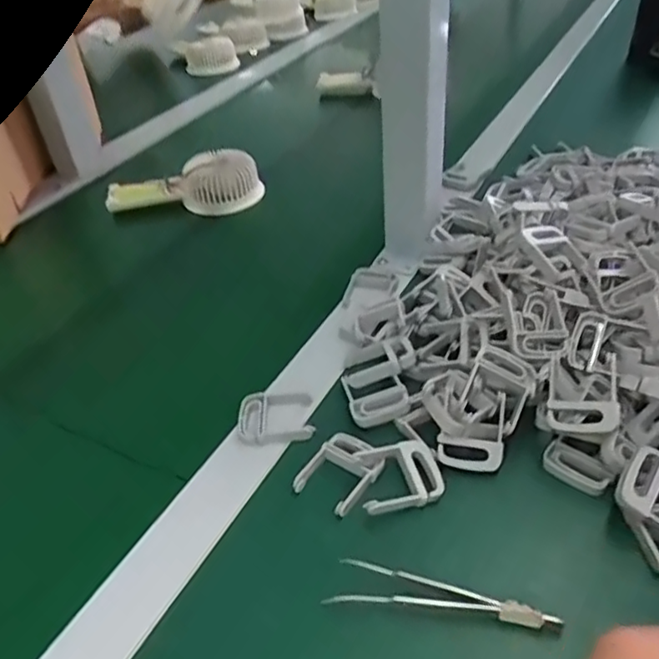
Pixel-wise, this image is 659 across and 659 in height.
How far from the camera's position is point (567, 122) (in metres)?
1.207

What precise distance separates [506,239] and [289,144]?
0.658 metres

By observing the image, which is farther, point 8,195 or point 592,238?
point 8,195

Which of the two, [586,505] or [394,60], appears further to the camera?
[394,60]

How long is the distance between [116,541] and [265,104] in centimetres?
71.8

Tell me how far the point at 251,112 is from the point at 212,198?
0.443 metres

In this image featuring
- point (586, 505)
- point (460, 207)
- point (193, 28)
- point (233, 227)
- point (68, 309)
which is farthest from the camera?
point (193, 28)

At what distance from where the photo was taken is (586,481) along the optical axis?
1.156 ft

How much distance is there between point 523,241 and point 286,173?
747 millimetres

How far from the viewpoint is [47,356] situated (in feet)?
2.507

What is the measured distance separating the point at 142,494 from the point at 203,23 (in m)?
0.995

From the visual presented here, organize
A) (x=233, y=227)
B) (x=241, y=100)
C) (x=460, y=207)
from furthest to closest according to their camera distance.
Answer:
(x=241, y=100) > (x=233, y=227) > (x=460, y=207)

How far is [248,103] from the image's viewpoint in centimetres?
105.7

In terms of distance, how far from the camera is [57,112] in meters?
0.711

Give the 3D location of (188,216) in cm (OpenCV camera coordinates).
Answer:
(-15.5, -12.4, 67.3)

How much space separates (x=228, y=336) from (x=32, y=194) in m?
0.285

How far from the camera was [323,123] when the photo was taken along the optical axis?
3.260ft

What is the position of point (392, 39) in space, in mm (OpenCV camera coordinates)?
(47, -215, 457)

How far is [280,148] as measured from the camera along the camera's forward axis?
109.5 centimetres

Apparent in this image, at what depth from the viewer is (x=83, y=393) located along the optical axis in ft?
2.495

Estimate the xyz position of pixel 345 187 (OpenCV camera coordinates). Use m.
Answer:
(0.028, -0.249, 1.079)

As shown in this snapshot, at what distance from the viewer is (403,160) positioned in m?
0.526

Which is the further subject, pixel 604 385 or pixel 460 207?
pixel 460 207
